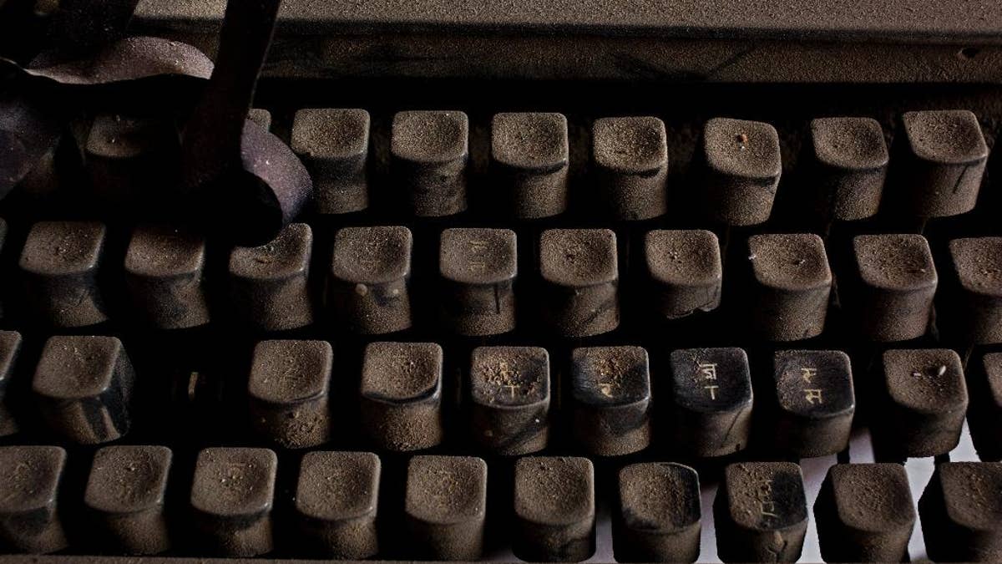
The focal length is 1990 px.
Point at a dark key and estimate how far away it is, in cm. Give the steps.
Location: (129, 498)
Edges: (125, 447), (134, 553)
Apparent size = √((134 − 125)² + (553 − 447)²) = 106 px
Real size ≈ 1.8 cm
Distance = focal length × real size ÷ apparent size = 1990 × 1.8 ÷ 106 = 33.8 cm
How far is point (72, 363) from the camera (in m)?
0.336
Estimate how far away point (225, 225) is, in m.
0.335
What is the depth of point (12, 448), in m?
0.337
